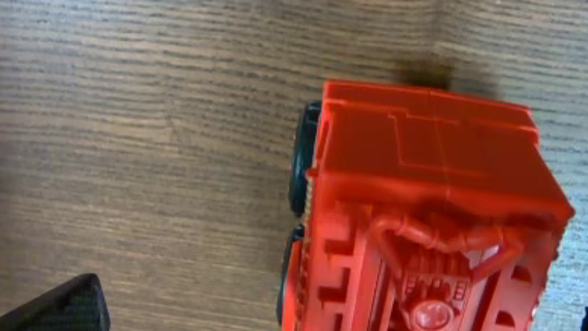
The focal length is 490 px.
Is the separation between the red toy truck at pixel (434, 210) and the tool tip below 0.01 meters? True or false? False.
